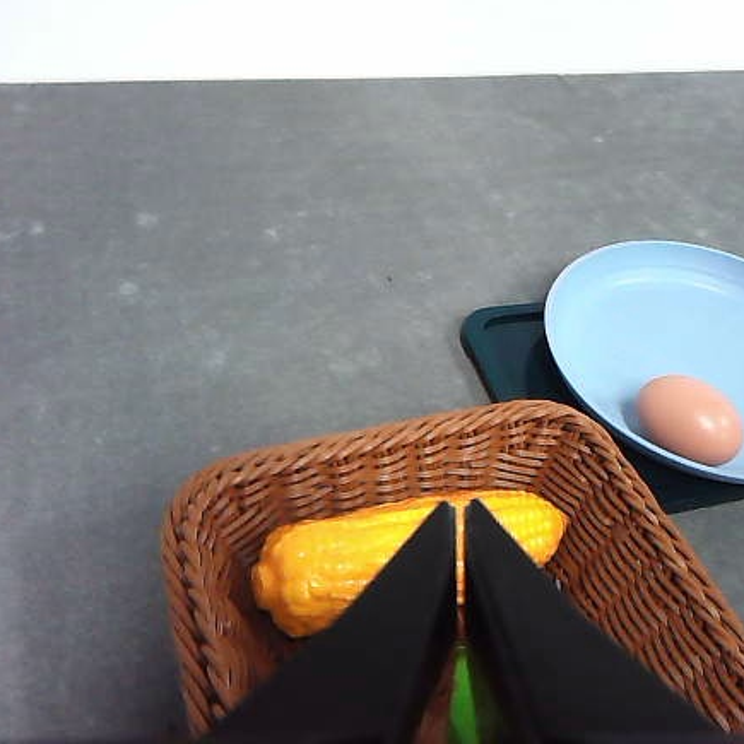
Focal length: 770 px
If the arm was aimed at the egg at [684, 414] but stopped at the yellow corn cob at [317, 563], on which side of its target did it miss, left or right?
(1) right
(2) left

2

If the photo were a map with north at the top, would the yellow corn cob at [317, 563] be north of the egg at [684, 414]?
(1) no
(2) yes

1

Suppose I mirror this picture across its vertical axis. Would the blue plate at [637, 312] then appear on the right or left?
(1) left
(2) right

1

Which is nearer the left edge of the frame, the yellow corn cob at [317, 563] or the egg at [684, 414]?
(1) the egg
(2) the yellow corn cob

2

